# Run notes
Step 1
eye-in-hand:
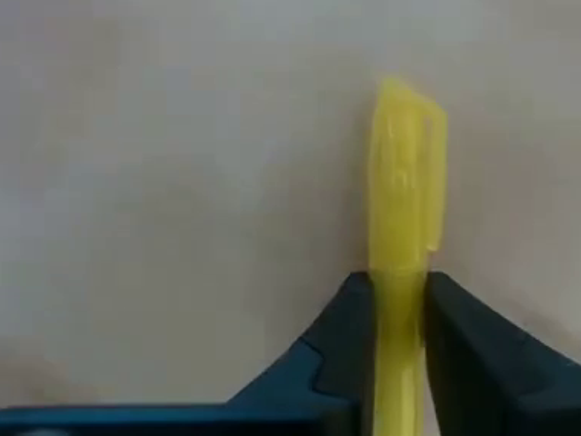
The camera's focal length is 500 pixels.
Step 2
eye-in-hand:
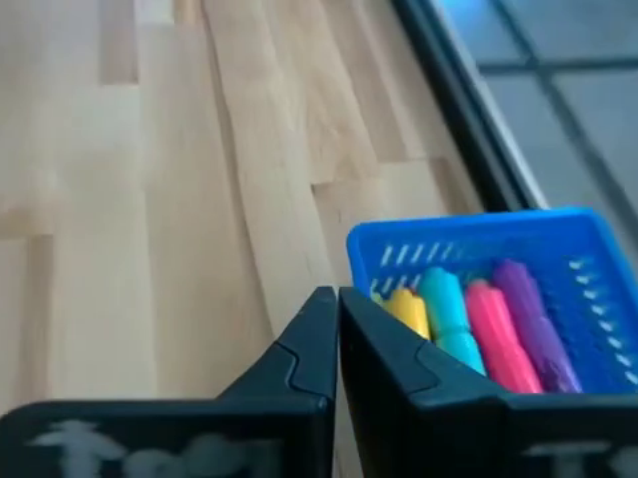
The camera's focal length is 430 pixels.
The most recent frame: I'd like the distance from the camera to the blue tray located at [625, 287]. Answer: Approximately 16.3 cm
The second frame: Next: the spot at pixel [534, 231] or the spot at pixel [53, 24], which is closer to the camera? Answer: The spot at pixel [534, 231]
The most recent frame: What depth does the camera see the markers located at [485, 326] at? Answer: Approximately 17.2 cm
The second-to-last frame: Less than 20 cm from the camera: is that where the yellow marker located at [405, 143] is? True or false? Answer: True
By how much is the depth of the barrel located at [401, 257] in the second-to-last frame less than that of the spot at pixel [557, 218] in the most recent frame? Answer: 6.7 cm
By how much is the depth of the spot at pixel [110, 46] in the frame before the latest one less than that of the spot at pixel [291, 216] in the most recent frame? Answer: 10.3 cm
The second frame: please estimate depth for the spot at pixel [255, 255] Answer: Approximately 21.2 cm
